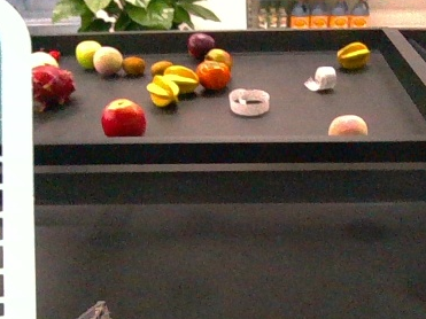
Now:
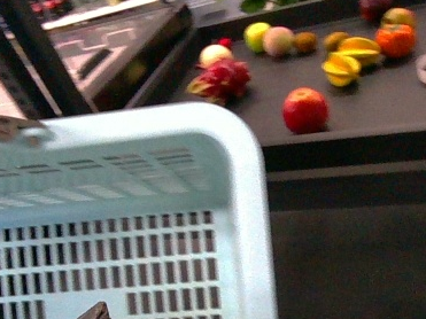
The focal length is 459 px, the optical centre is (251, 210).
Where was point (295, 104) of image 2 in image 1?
[114, 113]
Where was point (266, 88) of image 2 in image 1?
[91, 101]
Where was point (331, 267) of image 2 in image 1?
[129, 252]
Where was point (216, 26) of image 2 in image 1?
[46, 38]
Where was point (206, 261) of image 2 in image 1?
out of view
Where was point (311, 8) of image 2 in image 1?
[143, 38]
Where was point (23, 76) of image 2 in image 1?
out of view
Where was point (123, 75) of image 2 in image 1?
out of view
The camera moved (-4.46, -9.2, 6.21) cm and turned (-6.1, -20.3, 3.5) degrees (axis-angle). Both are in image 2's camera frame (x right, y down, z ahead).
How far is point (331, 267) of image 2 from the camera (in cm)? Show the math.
Same point in image 1: (129, 252)
Lens distortion: small
With the camera's turn undone = (129, 252) rotated by (6.1, 20.3, -3.5) degrees = (296, 204)
Disparity in y = 204 - 267 = -63 px
Pixels from centre = 204 - 210 = -6 px
Depth = (focal length · move down - pixels from centre · move ahead) / disparity = (459 · (-9.2) - (-6) · 6.21) / (-63) = (-4222.8 - (-37.26)) / (-63) = -4185.54 / (-63) = 66.4 cm
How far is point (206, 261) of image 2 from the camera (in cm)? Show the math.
Same point in image 1: out of view, so can't triangulate
Depth by eye ≈ 44.2 cm
